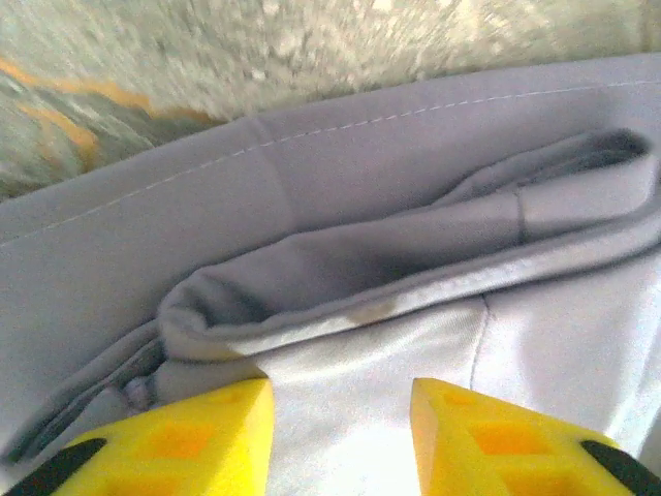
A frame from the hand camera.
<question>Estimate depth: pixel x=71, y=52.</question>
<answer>Approximately 8 centimetres.</answer>
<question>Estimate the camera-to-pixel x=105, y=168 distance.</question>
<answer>Pixel x=105, y=168 sits about 8 centimetres away.</answer>
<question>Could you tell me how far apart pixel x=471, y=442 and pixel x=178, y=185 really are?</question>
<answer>It comes to 7 centimetres.</answer>
